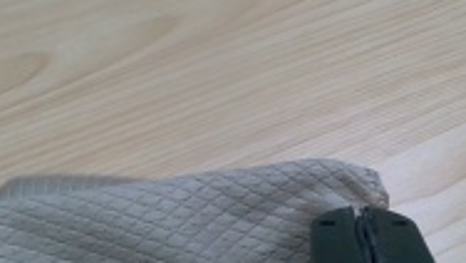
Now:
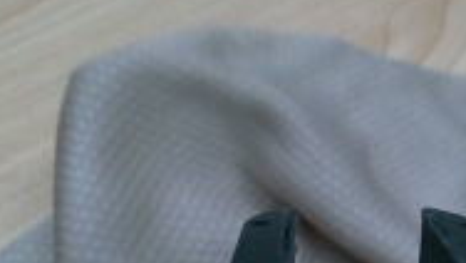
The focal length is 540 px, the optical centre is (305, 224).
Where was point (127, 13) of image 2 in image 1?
[422, 2]
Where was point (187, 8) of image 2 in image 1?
out of view
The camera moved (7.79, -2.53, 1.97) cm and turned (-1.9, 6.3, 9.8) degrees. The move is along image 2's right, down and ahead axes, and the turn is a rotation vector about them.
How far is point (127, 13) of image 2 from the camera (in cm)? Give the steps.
Same point in image 1: (422, 2)
Lens distortion: small
Corrected for the turn = (422, 2) rotated by (1.9, -6.3, -9.8) degrees = (322, -28)
Shift in x = 322 - 127 = 195 px
Pixels from centre = 322 - 305 = 17 px
Depth = (focal length * move right - pixels from centre * move ahead) / shift = (540 * 7.79 - 17 * 1.97) / 195 = (4206.6 - 33.49) / 195 = 4173.11 / 195 = 21.4 cm
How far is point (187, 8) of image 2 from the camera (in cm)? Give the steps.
Same point in image 1: out of view, so can't triangulate
Depth by eye ≈ 22.0 cm
